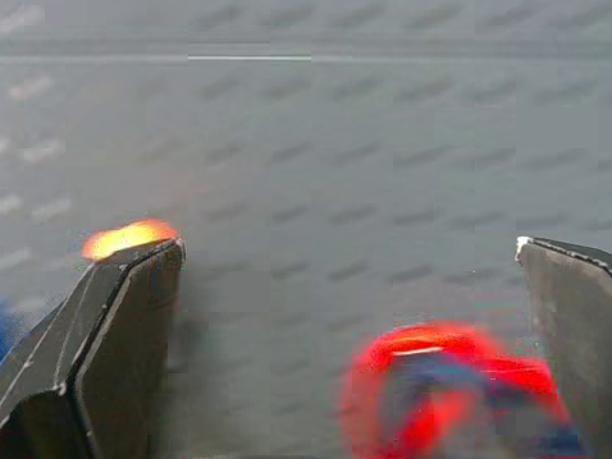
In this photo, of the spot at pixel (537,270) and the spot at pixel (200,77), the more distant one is the spot at pixel (200,77).
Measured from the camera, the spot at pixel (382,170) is ten inches away.
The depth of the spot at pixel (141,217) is ten inches.
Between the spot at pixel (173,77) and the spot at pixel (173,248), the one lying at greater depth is the spot at pixel (173,77).
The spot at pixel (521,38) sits nine inches from the camera.
